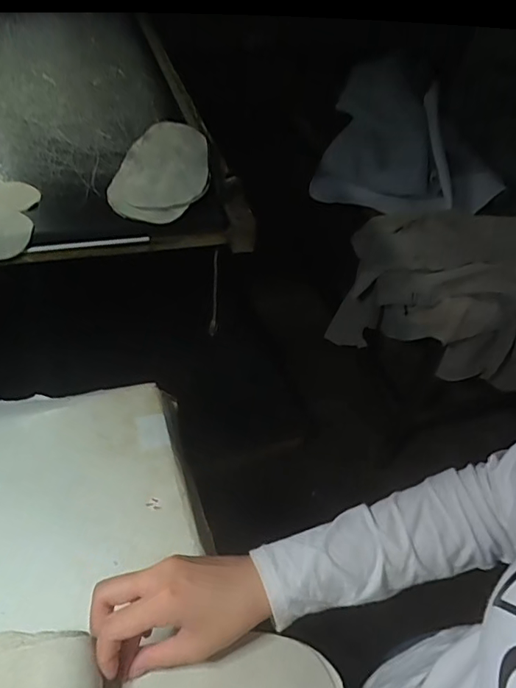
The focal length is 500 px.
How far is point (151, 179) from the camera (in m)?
0.76
